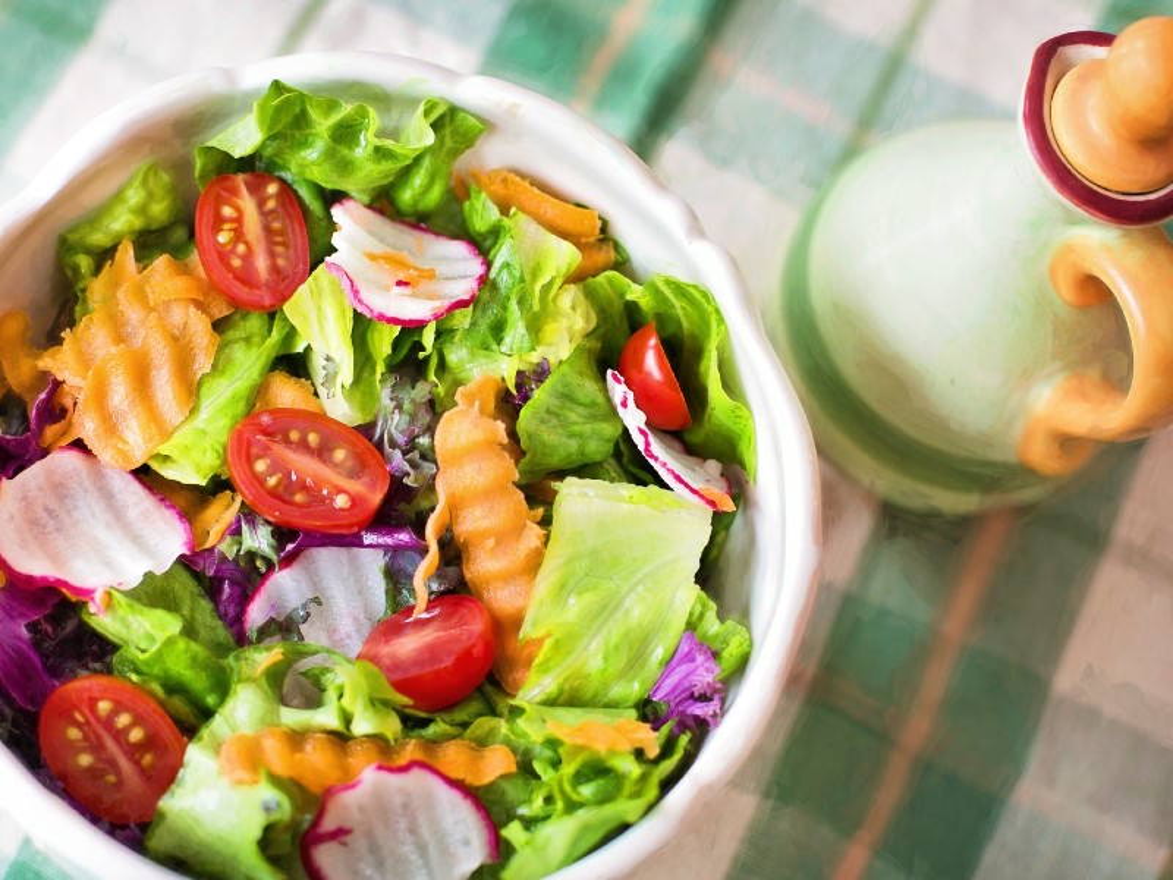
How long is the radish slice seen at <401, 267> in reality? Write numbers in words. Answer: Three centimetres.
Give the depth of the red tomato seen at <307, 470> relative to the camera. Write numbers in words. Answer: Thirty-seven centimetres.
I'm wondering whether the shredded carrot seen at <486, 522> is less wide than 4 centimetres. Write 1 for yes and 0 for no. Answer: 1
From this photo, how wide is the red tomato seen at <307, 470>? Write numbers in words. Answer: Two centimetres.
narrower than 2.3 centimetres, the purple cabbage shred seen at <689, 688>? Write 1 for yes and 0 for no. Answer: 1
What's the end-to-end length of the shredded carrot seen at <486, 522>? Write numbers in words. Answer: Six centimetres.
